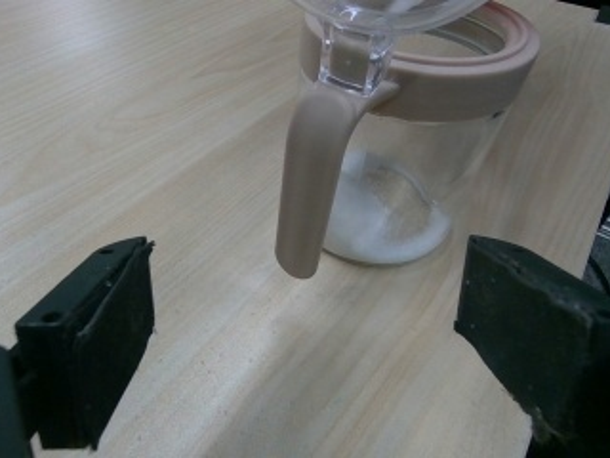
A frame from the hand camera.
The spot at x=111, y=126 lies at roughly 24.2 cm from the camera.
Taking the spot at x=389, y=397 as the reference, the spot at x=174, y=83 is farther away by 13.4 cm.
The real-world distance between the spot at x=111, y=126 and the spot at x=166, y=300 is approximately 13.3 cm.
